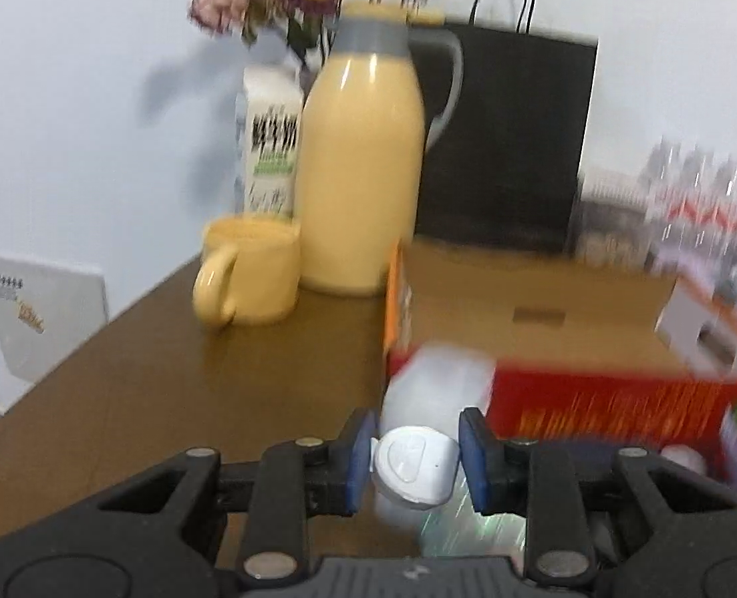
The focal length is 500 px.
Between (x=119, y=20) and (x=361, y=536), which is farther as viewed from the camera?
(x=119, y=20)

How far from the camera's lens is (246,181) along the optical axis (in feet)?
1.950

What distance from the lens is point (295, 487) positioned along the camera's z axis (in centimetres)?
8.4

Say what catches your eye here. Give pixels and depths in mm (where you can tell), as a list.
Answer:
- milk carton (272, 146): 585 mm
- water bottles (699, 199)
- red cardboard box (622, 406): 293 mm

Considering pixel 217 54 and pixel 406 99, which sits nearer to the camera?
pixel 406 99

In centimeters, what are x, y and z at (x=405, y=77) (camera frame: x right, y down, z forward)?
(3.5, -23.1, 48.4)

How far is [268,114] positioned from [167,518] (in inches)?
22.36

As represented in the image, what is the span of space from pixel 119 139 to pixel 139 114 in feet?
0.210

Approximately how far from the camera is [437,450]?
12.7cm

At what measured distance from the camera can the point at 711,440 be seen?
30.4 centimetres

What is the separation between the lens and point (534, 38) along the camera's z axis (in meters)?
0.537

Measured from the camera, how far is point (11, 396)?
3.694 ft

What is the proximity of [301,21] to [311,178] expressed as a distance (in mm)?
241

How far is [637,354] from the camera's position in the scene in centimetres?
45.7

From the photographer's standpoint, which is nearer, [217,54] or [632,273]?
[632,273]

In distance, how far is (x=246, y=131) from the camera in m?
0.568

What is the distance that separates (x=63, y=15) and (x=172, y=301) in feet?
2.341

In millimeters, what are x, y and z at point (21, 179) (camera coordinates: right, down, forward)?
(-758, -253, 865)
